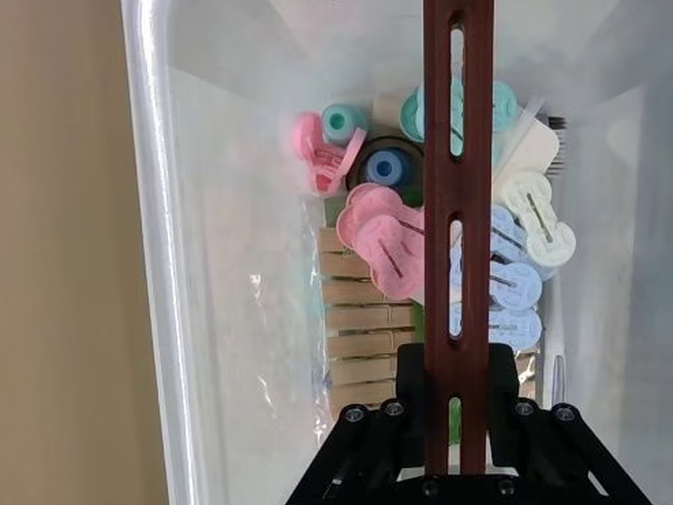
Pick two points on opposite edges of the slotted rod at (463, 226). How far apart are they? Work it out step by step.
Real size ≈ 1.9 cm
Opposite edges: (423, 226), (490, 226)
Size in pixels = 490 − 423 = 67 px
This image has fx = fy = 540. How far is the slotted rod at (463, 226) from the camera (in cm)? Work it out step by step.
Depth = focal length × real size / size in pixels = 540 × 1.9 / 67 = 15.3 cm
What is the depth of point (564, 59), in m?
0.276
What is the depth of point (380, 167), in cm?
29.9
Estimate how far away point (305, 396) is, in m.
0.336
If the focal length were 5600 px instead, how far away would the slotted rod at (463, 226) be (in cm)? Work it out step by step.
Depth = focal length × real size / size in pixels = 5600 × 1.9 / 67 = 158.8 cm
